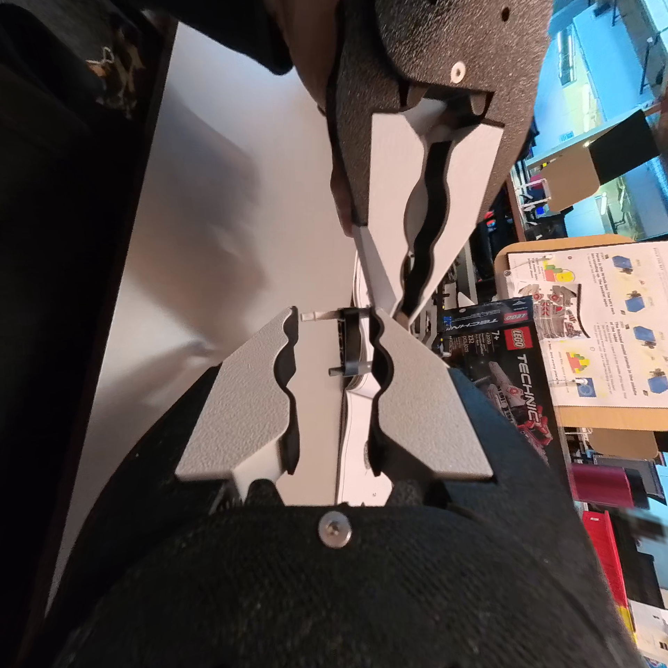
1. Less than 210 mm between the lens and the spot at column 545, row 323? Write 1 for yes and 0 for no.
0
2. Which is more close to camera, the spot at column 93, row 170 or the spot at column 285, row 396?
The spot at column 285, row 396 is nearer the lens.
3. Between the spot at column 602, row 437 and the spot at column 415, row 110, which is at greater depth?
That's the spot at column 602, row 437.
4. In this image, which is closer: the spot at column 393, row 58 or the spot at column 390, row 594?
It looks like the spot at column 390, row 594 is nearer.
